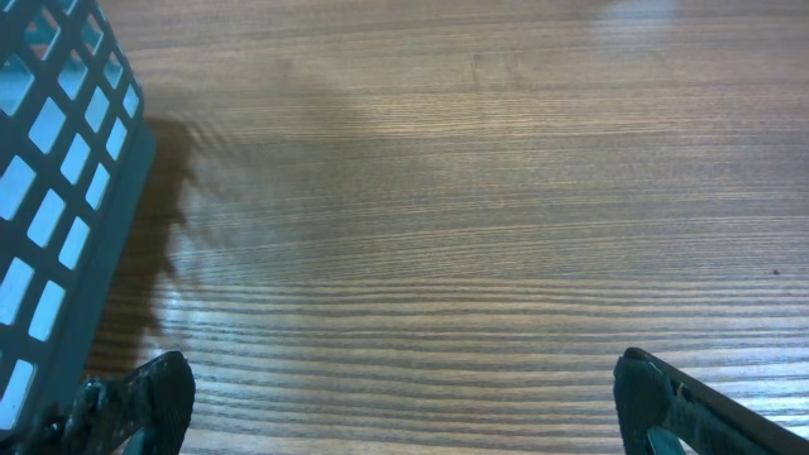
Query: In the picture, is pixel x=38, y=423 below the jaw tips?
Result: Yes
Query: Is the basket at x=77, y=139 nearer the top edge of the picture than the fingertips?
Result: Yes
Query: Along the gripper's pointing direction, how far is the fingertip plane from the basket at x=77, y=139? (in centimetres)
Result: 13.7 centimetres
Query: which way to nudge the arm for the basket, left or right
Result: Left
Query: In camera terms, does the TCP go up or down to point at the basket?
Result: Up
